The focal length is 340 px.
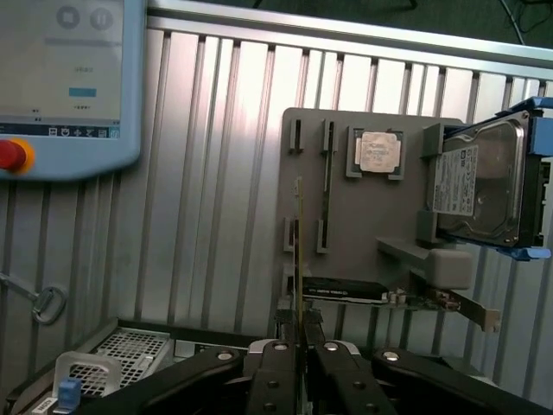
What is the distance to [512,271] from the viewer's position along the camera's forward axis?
15.75 inches

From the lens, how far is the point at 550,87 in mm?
390

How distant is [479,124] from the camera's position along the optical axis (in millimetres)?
295

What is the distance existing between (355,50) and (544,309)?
0.379 meters

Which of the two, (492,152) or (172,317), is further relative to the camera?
(172,317)

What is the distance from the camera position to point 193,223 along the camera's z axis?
0.391 m

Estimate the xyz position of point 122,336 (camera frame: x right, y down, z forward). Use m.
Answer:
(-0.170, 0.139, 0.376)

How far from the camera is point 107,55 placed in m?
0.355

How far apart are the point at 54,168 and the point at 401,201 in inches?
14.71

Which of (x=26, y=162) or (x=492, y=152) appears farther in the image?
(x=26, y=162)

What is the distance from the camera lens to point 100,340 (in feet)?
1.161

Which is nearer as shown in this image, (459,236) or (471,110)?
(459,236)

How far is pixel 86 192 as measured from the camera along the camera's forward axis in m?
0.390

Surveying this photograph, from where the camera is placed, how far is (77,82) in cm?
35.5

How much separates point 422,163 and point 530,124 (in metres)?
0.145

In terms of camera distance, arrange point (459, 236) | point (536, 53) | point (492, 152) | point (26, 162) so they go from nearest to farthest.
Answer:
point (492, 152) → point (459, 236) → point (26, 162) → point (536, 53)

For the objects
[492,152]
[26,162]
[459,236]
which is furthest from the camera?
[26,162]

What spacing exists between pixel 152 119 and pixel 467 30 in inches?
48.94

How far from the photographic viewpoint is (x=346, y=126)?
0.378 m

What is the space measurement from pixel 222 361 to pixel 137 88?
1.108 ft

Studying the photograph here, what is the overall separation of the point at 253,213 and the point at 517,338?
1.142 feet

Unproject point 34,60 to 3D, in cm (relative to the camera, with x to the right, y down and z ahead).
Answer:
(-25.4, -16.0, 35.4)

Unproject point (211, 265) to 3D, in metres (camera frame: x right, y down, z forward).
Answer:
(-0.074, 0.062, 0.393)
